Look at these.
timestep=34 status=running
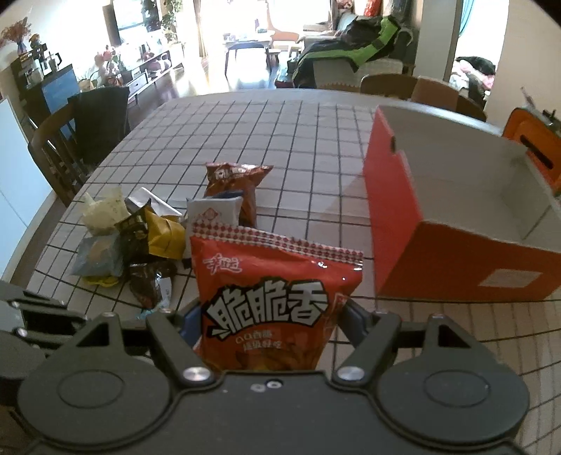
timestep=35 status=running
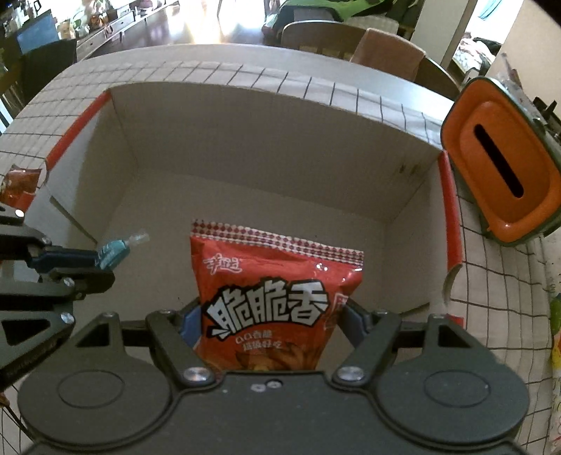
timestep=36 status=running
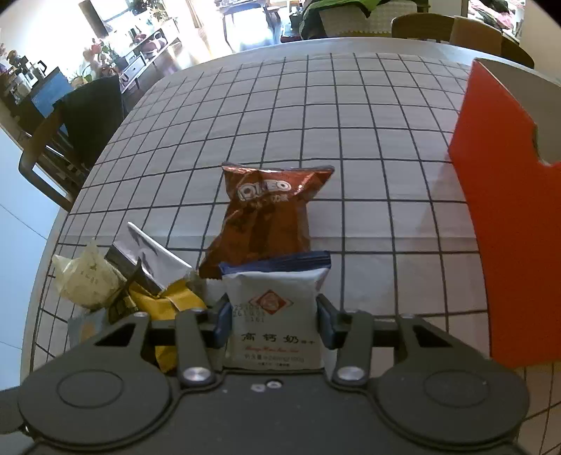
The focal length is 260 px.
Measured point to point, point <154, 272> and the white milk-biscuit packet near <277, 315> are 12 cm apart.
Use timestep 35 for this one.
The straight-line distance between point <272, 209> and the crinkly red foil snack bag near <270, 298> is 14 cm.
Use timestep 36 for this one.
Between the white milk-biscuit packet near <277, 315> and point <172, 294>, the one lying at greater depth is point <172, 294>.
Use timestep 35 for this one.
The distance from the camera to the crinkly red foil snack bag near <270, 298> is 12 cm.
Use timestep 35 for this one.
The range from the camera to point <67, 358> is 5 cm.
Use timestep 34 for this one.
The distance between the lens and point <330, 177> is 36 cm.
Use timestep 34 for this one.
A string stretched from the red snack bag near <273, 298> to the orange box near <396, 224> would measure 14 cm.
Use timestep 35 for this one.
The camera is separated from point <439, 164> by 16 cm.
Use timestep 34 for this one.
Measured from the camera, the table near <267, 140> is 42 cm away.
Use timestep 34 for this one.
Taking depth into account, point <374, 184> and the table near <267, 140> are 21 cm apart.
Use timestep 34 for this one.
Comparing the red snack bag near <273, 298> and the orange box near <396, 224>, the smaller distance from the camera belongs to the red snack bag.
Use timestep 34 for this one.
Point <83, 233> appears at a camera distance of 31 cm.
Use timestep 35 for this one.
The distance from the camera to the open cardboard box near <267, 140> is 20 cm.
